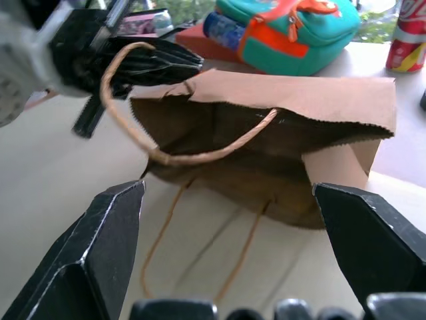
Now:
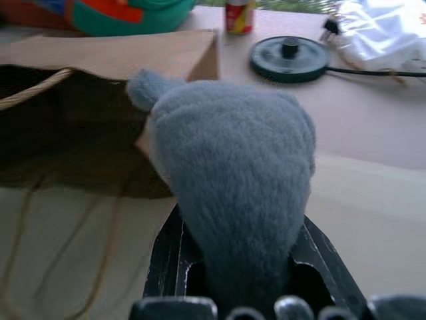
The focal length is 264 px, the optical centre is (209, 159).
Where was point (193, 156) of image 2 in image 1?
moved
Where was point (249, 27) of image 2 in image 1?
[419, 66]
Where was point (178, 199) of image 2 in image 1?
on the gripper
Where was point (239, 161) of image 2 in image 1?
out of view
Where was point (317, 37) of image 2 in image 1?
out of view
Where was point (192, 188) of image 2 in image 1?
moved
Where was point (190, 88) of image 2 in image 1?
moved
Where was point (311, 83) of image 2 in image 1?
out of view
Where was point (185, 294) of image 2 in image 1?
on the gripper
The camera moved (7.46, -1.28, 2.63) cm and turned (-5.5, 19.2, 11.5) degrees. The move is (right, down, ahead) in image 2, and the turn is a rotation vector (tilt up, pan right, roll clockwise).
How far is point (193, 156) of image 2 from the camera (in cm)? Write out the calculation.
In image 1: it moved, so can't triangulate
Depth by eye: about 6.2 cm
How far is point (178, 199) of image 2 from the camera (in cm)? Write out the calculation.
In image 1: it moves with the camera, so can't triangulate
Depth by eye: about 6.4 cm
